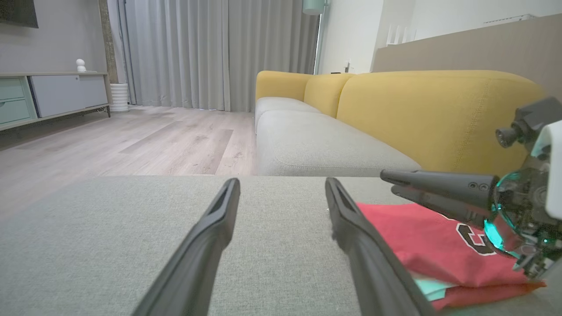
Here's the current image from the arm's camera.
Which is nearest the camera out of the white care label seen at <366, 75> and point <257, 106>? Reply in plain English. There isn't a white care label in this view.
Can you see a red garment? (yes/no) yes
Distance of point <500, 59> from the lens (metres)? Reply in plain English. Point <500, 59> sits about 0.807 meters away.
